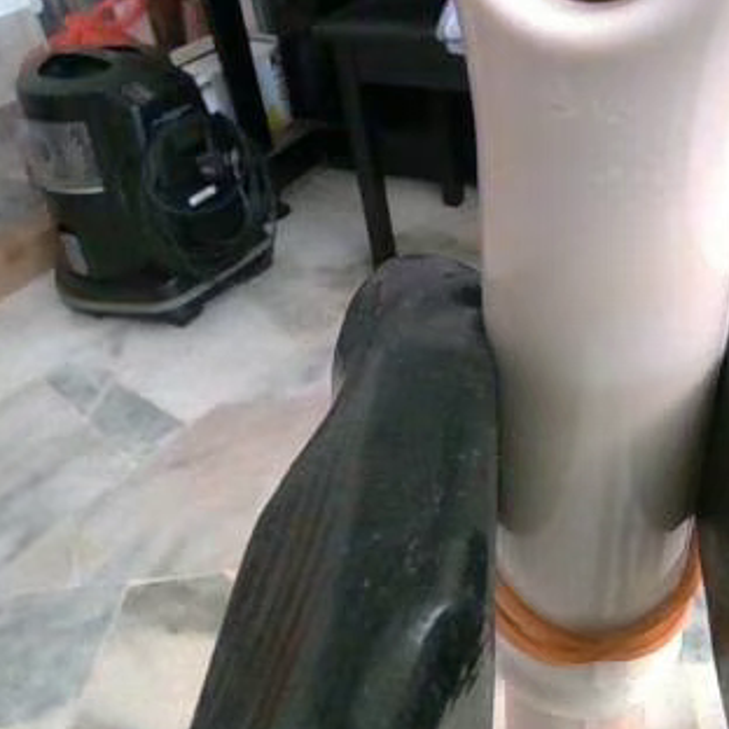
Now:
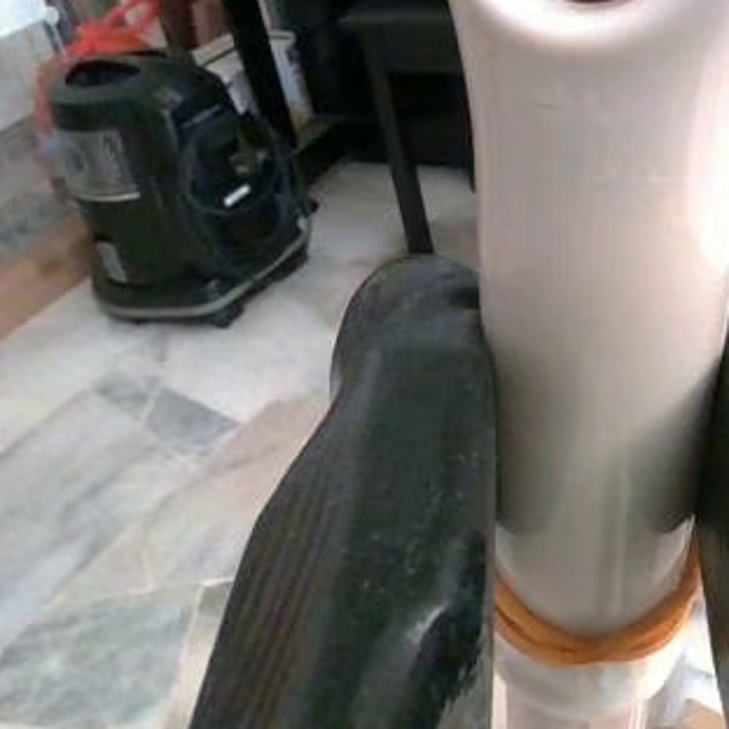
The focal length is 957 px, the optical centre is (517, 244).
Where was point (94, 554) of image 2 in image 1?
[24, 547]
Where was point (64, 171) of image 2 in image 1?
[32, 161]
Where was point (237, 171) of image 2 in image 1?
[202, 172]
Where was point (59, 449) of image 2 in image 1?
[3, 439]
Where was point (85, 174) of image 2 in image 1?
[52, 165]
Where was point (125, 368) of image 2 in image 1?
[78, 361]
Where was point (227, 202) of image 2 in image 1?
[192, 201]
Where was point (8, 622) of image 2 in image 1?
out of view
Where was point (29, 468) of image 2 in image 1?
out of view
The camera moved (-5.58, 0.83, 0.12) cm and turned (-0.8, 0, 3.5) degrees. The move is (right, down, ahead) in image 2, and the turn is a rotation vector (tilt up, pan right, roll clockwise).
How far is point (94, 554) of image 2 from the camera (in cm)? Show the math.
In image 1: (24, 547)
Lens distortion: small
Without the rotation = (24, 547) rotated by (0.8, 0, -3.5) degrees = (45, 562)
Disparity in x = 45 - 94 = -49 px
Pixels from centre = 45 - 517 = -472 px
Depth = (focal length × move right - pixels from centre × move ahead) / disparity = (957 × (-5.58) - (-472) × 0.12) / (-49) = (-5340.06 - (-56.64)) / (-49) = -5283.42 / (-49) = 107.8 cm
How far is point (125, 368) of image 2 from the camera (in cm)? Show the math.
In image 1: (78, 361)
Lens distortion: small
Without the rotation = (78, 361) rotated by (0.8, 0, -3.5) degrees = (86, 374)
Disparity in x = 86 - 125 = -39 px
Pixels from centre = 86 - 517 = -431 px
Depth = (focal length × move right - pixels from centre × move ahead) / disparity = (957 × (-5.58) - (-431) × 0.12) / (-39) = (-5340.06 - (-51.72)) / (-39) = -5288.34 / (-39) = 135.6 cm
